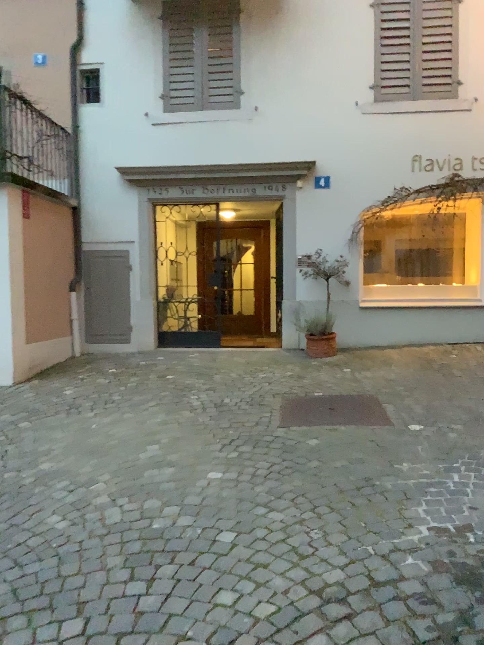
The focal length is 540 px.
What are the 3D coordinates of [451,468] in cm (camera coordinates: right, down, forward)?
(118, 86, 302)

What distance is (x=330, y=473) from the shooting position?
312 centimetres

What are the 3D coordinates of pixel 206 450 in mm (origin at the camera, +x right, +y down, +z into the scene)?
(-232, 917, 3625)

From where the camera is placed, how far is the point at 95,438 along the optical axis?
13.0 feet

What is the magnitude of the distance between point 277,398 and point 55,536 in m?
2.42

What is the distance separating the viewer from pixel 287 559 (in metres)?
2.28

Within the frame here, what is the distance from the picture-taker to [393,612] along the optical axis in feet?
6.16

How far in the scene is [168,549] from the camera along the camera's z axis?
8.06 feet

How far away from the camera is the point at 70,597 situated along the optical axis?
2189mm

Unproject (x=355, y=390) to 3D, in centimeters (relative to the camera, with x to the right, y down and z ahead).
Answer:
(102, 67, 476)

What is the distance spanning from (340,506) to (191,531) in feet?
2.47

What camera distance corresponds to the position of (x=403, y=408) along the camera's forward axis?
13.7ft

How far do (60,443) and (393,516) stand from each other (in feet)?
8.04

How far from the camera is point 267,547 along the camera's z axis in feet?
7.85

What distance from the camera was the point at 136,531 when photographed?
264 centimetres

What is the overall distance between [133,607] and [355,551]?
930 mm
